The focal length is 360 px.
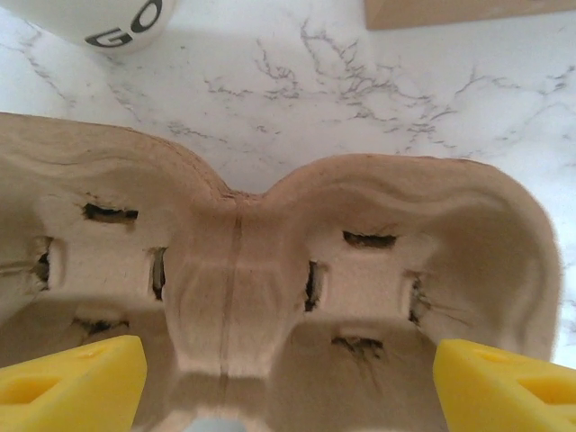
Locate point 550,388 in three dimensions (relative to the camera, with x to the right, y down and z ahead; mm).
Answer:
(52, 34, 70)

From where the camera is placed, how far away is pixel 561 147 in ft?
0.632

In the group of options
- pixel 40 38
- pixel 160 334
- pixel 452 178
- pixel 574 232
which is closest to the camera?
pixel 452 178

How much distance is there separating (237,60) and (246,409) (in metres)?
0.157

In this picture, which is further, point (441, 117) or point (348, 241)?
point (441, 117)

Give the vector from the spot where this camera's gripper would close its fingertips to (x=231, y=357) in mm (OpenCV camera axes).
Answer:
(-18, 9, 19)

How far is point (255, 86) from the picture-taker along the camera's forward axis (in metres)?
0.182

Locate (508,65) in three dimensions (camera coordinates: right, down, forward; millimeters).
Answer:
(117, -82, 187)

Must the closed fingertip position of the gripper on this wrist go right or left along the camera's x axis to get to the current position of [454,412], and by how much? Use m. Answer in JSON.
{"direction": "right", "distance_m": 0.039}

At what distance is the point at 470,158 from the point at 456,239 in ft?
0.235

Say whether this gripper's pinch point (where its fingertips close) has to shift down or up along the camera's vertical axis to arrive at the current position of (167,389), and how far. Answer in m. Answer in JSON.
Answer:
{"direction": "down", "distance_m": 0.020}

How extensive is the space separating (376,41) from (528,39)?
8.2 centimetres

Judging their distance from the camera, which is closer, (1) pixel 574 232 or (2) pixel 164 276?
(2) pixel 164 276

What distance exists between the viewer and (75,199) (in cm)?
13.6

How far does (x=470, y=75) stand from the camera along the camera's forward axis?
0.612 feet

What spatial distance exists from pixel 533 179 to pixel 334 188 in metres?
0.146

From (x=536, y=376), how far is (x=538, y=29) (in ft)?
0.636

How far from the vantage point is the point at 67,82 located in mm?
177

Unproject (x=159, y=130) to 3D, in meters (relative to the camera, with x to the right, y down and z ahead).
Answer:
(-0.066, -0.046, 0.182)

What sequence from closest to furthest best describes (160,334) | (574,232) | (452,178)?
(452,178)
(160,334)
(574,232)

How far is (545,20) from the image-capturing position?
186mm

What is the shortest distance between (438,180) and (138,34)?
0.145m

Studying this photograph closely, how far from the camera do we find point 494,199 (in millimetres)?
116

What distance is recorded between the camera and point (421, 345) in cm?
15.6

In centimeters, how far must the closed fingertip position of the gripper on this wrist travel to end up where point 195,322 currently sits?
3.2

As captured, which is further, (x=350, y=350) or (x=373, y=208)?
(x=350, y=350)

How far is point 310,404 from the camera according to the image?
12.4 cm
